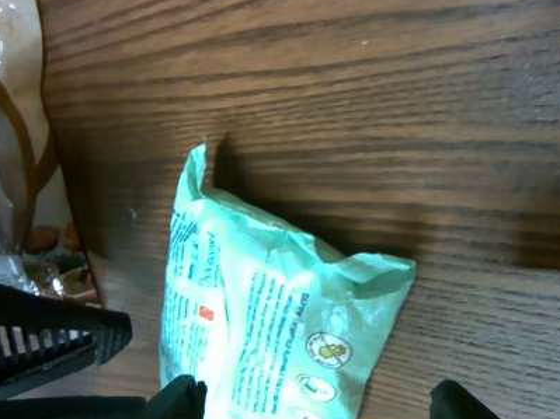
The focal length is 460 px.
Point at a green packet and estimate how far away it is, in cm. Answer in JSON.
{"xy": [281, 306], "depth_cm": 12.3}
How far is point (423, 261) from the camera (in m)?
0.125
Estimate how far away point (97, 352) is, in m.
0.190
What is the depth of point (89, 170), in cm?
19.5
